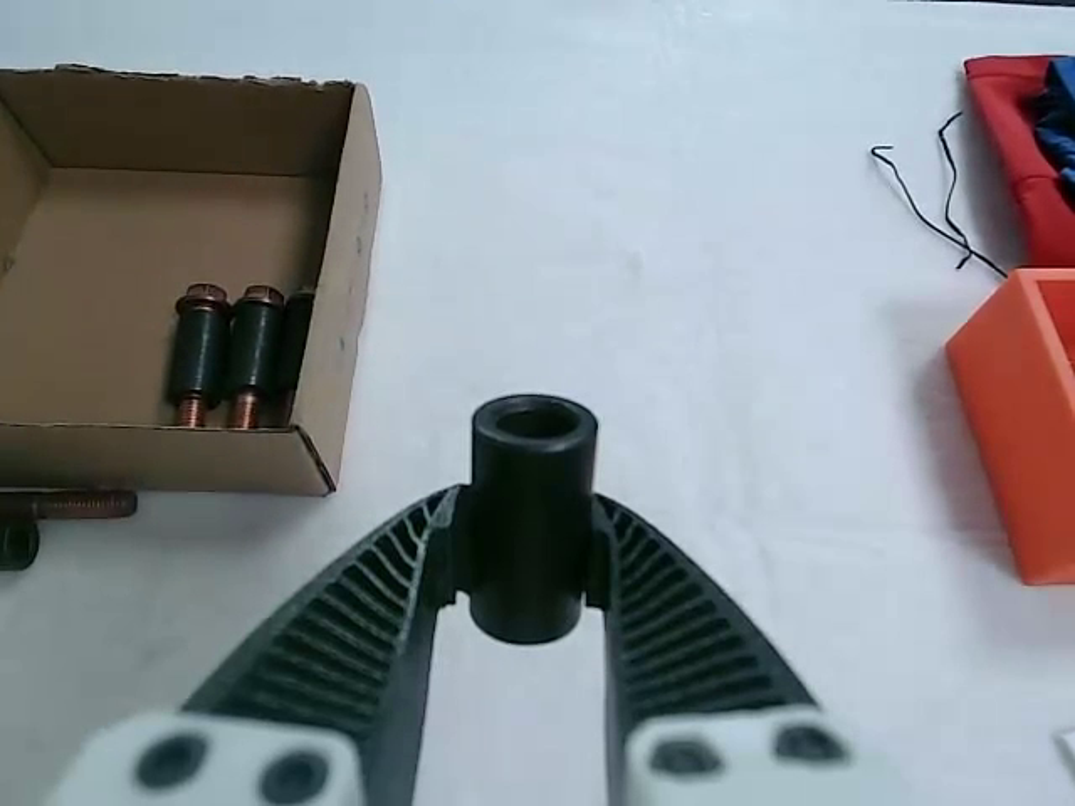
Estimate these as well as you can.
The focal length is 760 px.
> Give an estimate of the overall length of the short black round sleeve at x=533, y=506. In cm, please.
4.5
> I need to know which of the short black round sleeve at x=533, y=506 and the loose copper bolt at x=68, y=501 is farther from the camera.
loose copper bolt
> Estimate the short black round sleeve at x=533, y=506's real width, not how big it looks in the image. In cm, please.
2.1
